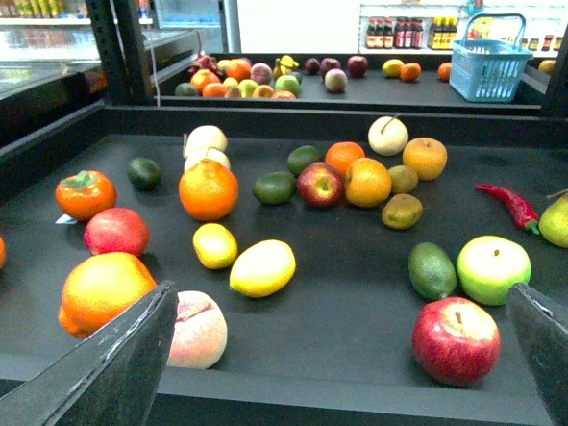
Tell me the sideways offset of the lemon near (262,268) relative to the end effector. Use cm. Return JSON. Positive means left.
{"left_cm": 6.6}
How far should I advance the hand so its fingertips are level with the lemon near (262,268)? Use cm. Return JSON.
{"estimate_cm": 30.9}
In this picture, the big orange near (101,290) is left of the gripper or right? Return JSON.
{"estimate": "left"}
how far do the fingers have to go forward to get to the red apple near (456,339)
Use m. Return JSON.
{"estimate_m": 0.173}
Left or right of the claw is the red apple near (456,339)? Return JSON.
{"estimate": "right"}
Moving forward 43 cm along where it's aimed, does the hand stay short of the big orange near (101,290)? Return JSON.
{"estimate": false}
